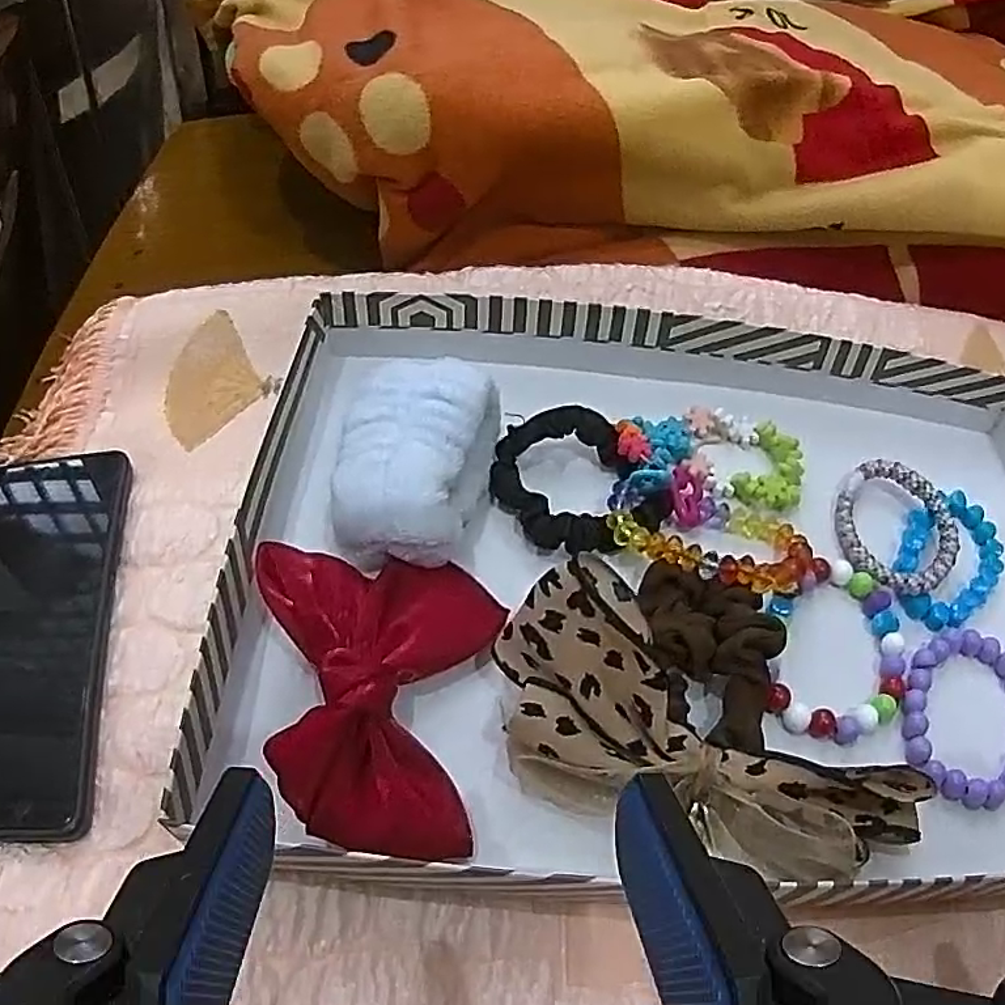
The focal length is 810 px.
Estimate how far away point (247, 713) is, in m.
0.25
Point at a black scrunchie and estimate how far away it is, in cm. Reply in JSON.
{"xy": [551, 479], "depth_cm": 30.2}
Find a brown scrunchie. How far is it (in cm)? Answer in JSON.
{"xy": [715, 636], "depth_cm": 24.1}
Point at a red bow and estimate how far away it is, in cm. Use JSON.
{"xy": [381, 688], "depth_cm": 23.3}
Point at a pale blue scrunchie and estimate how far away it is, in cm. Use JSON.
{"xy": [414, 473], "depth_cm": 25.4}
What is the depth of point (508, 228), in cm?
35.3
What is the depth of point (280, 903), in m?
0.22
